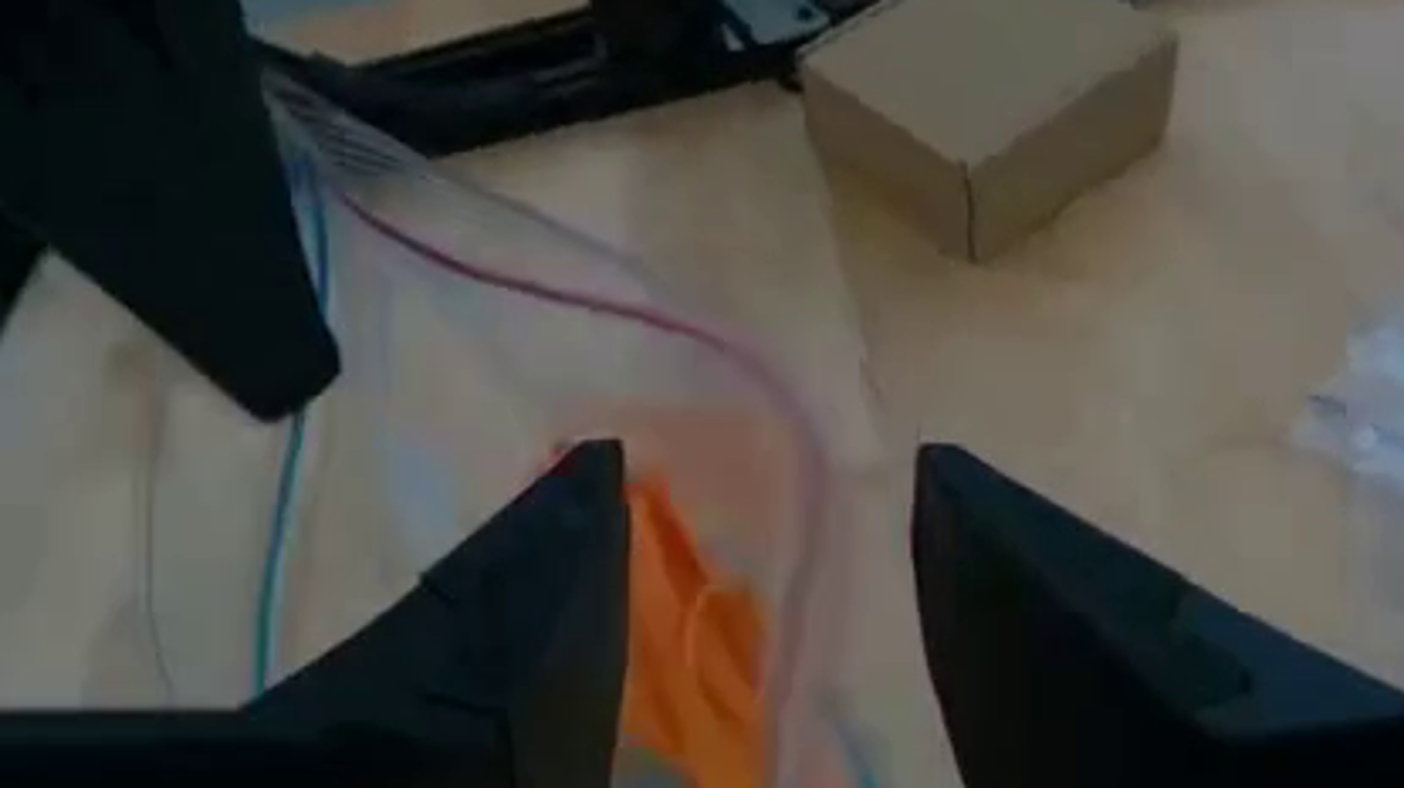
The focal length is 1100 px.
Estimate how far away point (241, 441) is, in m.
0.467
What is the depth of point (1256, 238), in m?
0.405
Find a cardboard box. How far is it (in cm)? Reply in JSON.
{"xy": [982, 96], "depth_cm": 41.7}
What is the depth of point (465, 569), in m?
0.077
